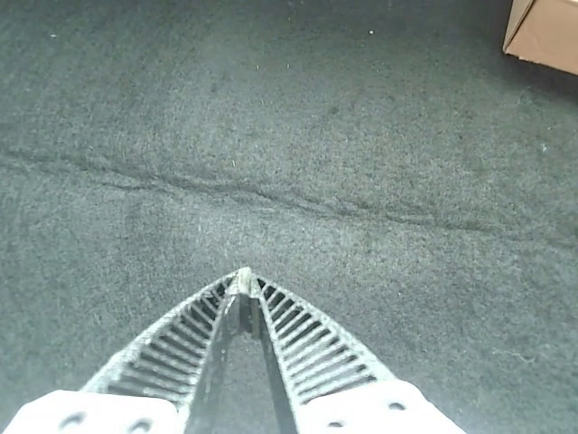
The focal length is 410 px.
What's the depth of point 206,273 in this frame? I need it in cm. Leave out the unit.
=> 16.7
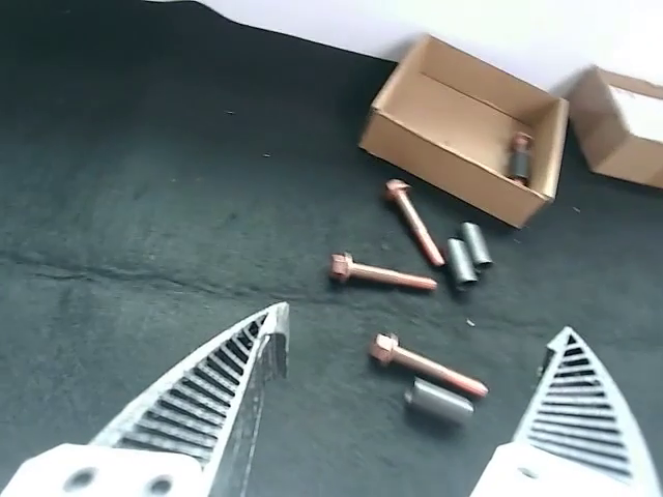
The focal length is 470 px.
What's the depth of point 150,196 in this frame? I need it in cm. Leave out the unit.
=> 30.7
